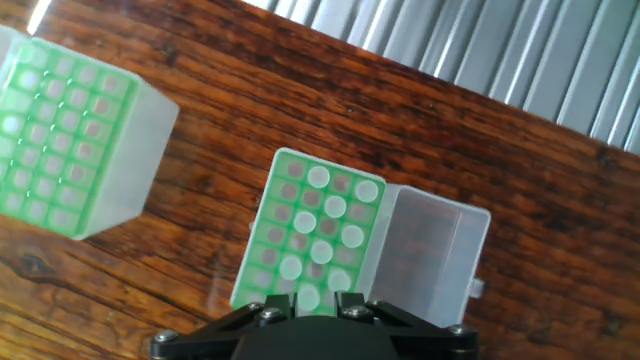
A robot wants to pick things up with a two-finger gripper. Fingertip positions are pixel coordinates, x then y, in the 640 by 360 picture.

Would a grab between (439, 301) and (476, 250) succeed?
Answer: No

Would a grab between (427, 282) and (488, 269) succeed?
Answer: Yes

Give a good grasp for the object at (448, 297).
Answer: [[446, 254], [485, 246]]

